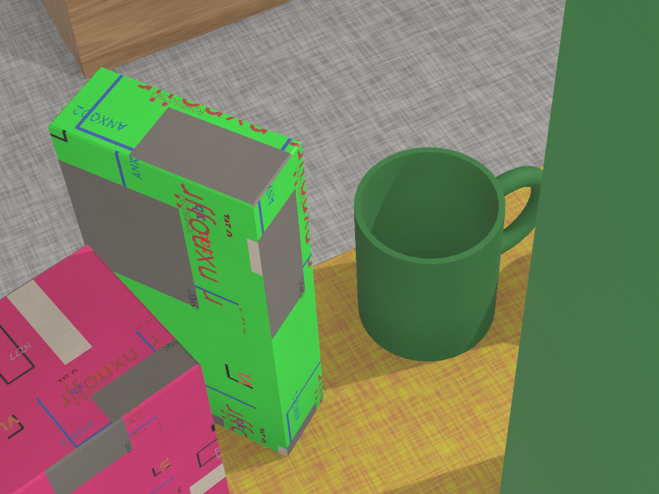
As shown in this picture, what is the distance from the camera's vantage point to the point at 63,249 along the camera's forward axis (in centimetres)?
177.1

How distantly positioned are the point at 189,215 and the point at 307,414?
157mm

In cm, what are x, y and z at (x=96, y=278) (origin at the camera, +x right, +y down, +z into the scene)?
(-7.0, 1.0, 39.2)

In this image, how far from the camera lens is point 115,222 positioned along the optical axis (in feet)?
1.693

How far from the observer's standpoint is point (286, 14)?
2039 millimetres

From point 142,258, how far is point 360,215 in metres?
0.109

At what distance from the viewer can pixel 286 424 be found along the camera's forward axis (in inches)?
22.91

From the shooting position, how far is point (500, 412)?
61.3cm

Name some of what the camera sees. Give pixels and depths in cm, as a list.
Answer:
- box (203, 242): 49.3 cm

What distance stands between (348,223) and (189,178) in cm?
131.4

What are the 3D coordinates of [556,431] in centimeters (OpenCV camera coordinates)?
(8.0, 6.5, 45.8)

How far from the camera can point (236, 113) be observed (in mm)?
1914

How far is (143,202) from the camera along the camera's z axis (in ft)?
1.619

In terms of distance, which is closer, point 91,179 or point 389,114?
point 91,179

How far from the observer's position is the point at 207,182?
18.32 inches

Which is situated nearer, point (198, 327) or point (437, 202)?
point (198, 327)

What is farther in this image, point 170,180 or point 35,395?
point 170,180

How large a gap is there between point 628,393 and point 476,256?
0.193m
